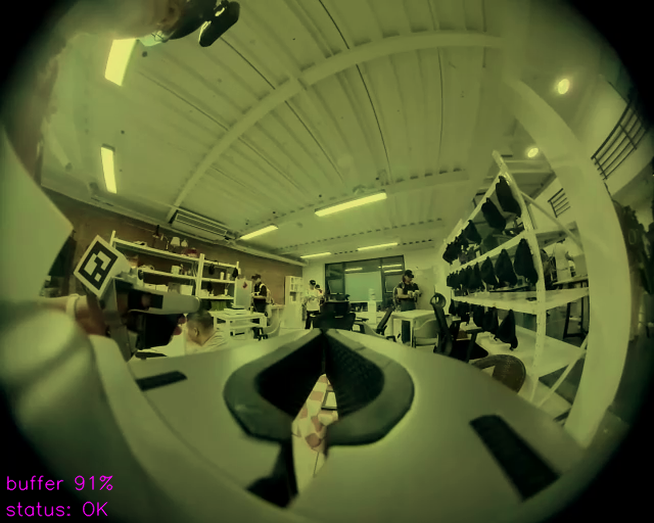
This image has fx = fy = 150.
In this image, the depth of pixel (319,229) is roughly 4.12 m.
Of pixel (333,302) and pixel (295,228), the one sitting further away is pixel (295,228).
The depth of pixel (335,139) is 1.57 m.
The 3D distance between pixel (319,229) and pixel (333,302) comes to 2.81 m.
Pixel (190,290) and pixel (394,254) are 5.77 m apart.
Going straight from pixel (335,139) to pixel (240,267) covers 4.33 m.
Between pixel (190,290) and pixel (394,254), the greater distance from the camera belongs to pixel (394,254).
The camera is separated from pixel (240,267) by 4.42 m.
